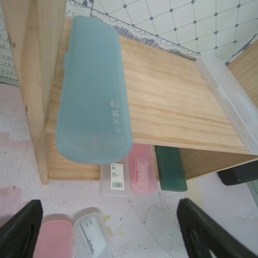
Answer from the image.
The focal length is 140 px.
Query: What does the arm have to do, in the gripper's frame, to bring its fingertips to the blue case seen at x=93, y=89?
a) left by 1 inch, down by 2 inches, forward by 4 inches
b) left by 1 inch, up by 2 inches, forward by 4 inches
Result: b
